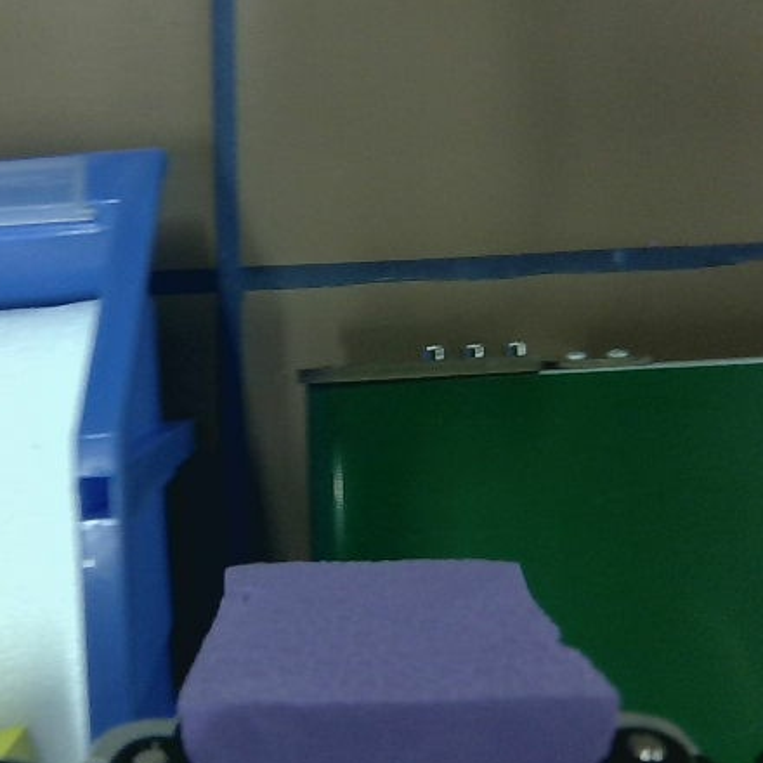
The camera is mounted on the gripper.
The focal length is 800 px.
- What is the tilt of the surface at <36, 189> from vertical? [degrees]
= 45
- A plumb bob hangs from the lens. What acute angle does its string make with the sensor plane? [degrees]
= 84
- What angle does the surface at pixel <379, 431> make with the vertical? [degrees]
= 89
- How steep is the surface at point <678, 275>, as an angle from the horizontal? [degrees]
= 0
